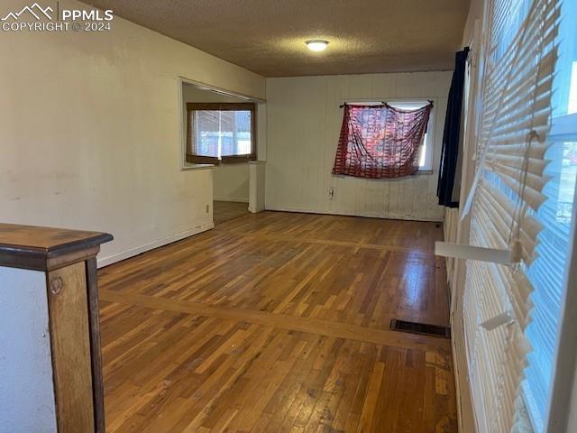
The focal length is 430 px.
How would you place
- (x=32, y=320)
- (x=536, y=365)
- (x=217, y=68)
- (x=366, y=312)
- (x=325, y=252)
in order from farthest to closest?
(x=217, y=68) > (x=325, y=252) > (x=366, y=312) > (x=32, y=320) > (x=536, y=365)

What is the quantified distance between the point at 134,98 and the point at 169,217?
4.62ft

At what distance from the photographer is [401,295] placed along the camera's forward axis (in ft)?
11.3

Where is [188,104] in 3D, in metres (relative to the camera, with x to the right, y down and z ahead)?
(-1.89, -2.13, 8.16)

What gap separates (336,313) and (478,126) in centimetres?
167

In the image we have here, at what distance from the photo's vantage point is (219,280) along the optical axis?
3.74 metres

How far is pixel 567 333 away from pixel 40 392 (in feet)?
3.60

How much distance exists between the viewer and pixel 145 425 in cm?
183

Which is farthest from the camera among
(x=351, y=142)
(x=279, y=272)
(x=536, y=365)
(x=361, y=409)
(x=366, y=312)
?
(x=351, y=142)

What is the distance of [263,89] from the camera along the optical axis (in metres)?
7.43

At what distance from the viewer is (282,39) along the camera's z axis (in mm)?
4789

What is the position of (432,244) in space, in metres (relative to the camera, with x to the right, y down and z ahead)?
(1.77, 0.35, 5.31)

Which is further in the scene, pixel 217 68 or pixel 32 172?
pixel 217 68

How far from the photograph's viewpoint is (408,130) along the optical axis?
673 cm

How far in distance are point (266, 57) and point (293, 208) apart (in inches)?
109

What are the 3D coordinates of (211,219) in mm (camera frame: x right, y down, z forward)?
(-1075, 44, 6012)

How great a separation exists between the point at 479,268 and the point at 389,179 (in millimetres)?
5770

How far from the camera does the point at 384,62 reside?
6035mm

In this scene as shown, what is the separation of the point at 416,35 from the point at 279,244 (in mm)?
2748

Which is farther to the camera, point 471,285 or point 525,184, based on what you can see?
point 471,285

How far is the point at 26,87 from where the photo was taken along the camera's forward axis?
3.21 metres

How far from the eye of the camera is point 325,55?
5.63 metres
